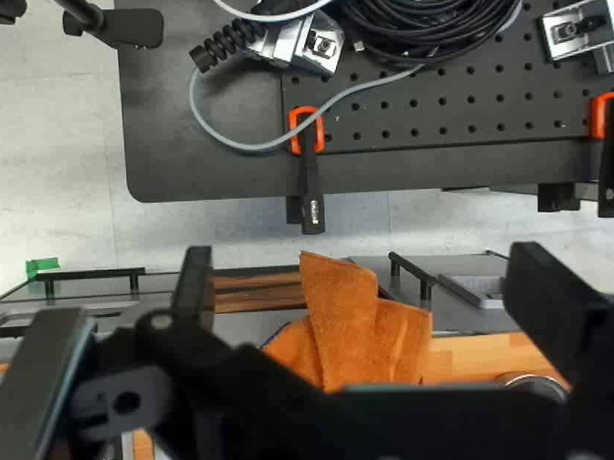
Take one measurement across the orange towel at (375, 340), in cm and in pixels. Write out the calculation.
Actual size ≈ 16.3 cm
Edges: (307, 314), (430, 362)
Size in the image = √((430 - 307)² + (362 - 314)²) = 132 px
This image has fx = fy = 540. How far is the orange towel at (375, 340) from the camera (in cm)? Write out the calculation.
Depth = focal length × actual size / size in the image = 540 × 16.3 / 132 = 66.7 cm
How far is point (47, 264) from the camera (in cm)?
122.1
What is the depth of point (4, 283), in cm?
122.3
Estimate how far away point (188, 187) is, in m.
0.58
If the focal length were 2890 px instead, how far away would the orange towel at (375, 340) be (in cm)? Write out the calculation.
Depth = focal length × actual size / size in the image = 2890 × 16.3 / 132 = 356.9 cm
